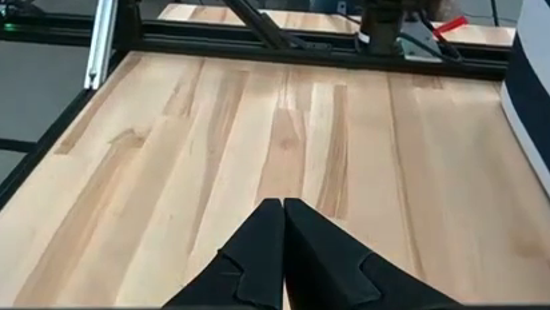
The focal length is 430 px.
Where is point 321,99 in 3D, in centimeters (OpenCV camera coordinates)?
(5.7, -7.0, 55.3)

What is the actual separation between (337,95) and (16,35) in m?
0.497

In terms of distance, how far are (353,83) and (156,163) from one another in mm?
283

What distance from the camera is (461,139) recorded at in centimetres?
50.0

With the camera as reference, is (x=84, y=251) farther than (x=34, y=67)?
No

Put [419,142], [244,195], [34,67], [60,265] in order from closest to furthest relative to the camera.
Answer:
[60,265] → [244,195] → [419,142] → [34,67]

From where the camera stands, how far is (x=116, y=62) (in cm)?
60.6

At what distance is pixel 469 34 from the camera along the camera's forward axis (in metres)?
0.674

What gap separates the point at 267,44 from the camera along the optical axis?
0.621 metres

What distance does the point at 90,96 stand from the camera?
0.536 m

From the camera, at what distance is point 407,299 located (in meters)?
0.060

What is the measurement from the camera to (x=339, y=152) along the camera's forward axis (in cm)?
47.4

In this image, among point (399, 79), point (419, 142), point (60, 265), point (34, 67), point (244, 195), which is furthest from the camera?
point (34, 67)

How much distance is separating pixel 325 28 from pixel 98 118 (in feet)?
1.222

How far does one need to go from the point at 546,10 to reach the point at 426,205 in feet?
0.684

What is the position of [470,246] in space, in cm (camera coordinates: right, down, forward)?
(16.8, 7.9, 38.6)

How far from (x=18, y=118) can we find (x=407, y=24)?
1870 millimetres

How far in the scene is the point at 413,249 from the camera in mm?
380

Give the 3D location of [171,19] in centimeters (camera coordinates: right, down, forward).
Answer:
(-16.4, -21.4, 67.7)

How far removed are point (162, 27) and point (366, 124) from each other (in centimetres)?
35.1

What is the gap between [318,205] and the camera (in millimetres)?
415

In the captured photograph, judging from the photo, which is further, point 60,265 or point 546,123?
point 546,123
